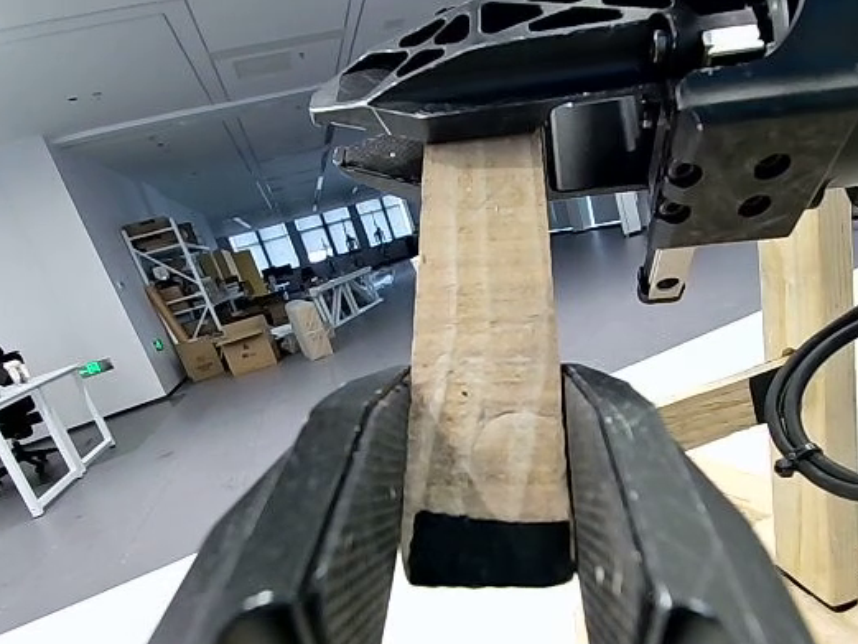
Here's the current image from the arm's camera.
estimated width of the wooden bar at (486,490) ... 3 cm.
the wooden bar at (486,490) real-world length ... 9 cm.
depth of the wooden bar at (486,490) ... 8 cm.
